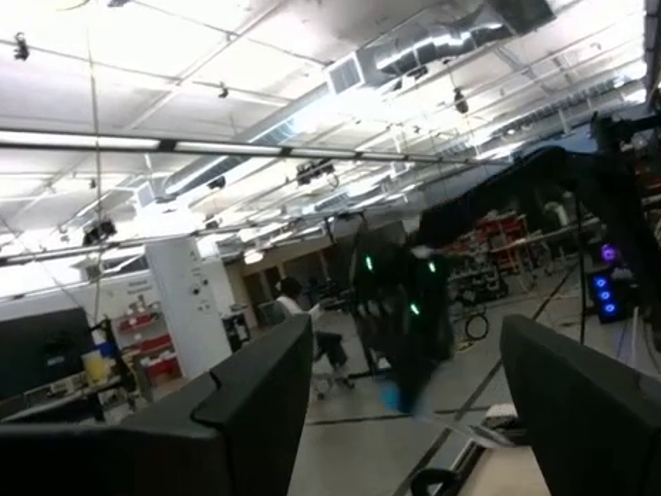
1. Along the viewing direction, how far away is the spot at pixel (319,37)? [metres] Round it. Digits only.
3.56
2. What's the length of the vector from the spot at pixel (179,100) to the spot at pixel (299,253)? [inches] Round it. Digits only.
73
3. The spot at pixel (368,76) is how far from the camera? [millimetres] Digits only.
3697
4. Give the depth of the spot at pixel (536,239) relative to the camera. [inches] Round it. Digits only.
179
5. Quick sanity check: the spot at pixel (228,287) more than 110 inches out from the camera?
Yes
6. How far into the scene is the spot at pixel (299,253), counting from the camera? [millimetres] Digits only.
4872
